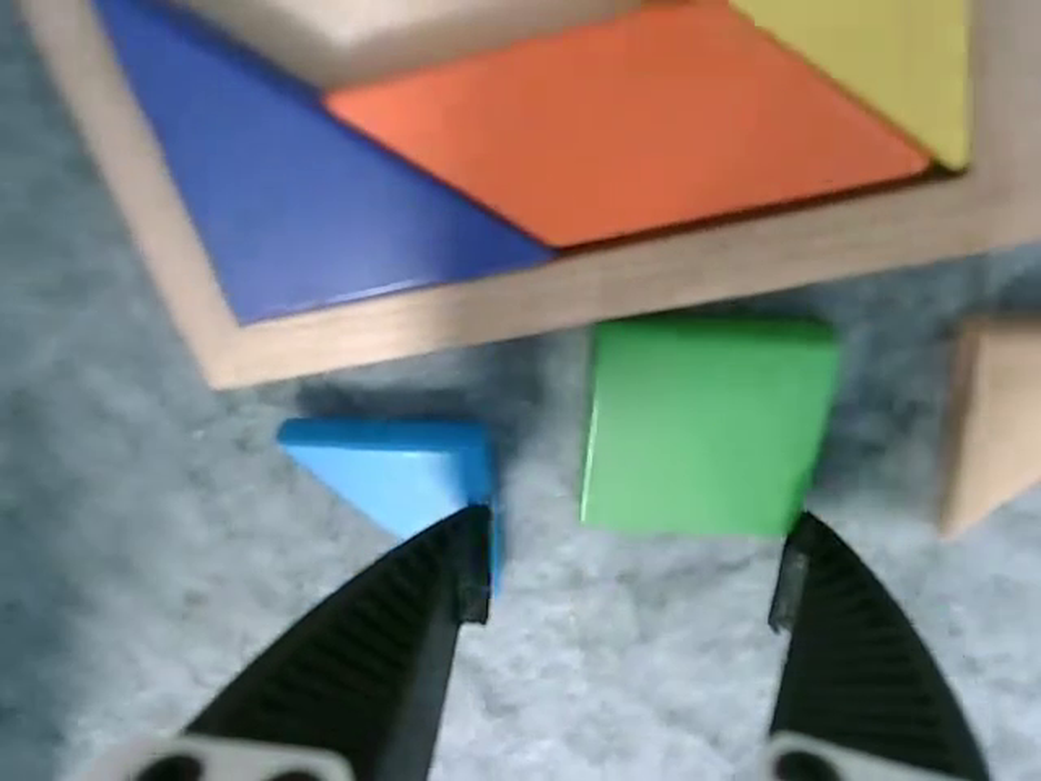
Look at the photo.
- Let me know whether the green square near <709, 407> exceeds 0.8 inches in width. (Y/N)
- Y
